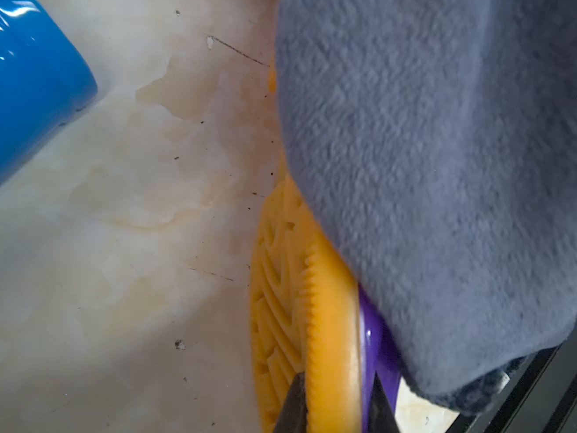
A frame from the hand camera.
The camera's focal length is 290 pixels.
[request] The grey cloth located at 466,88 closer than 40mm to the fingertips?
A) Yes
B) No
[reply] B
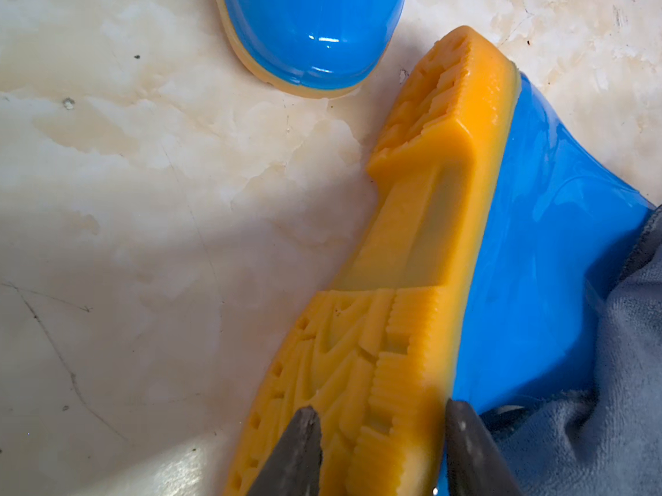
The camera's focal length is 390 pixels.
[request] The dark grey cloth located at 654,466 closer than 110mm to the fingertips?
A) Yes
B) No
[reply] B
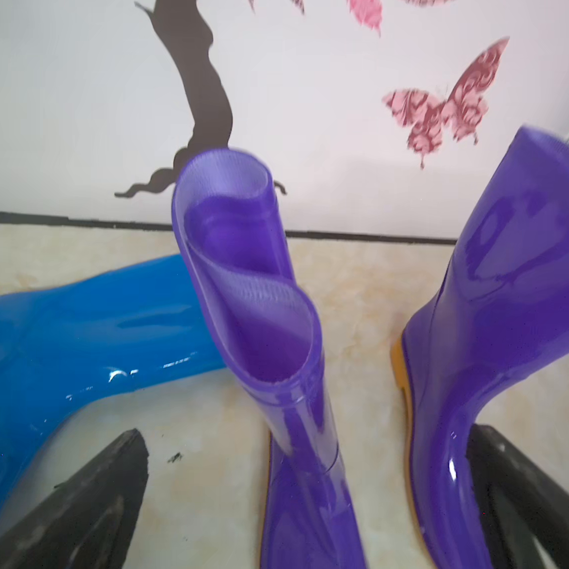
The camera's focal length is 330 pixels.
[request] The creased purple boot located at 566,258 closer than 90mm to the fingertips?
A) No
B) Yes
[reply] A
